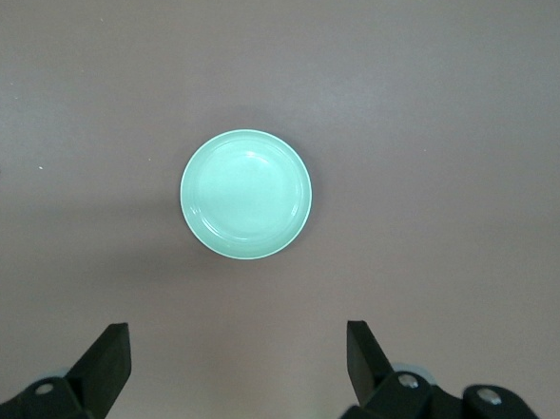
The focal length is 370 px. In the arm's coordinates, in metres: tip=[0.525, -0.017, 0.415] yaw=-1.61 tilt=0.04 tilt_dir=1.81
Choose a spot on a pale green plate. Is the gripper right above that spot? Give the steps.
Pale green plate: at (244, 194)
Where the gripper would land: (262, 199)
Gap right in the picture ≈ -0.027 m
Gap up in the picture ≈ 0.008 m
Picture right, in the arm's axes = (cos(yaw), sin(yaw)) = (cos(-1.61), sin(-1.61)) = (-0.039, -0.999)
Picture up, in the arm's axes = (-sin(yaw), cos(yaw)) = (0.999, -0.039)
Move = gap right · picture right + gap up · picture up = -0.027 · (-0.039, -0.999) + 0.008 · (0.999, -0.039) = (0.009, 0.027) m
New position = tip + move = (0.525, -0.017) + (0.009, 0.027) = (0.534, 0.010) m
Length of the move = √(0.009² + 0.027²) = 0.028 m
Lined up (within 0.02 m)? 0.028 ≥ 0.02, so no
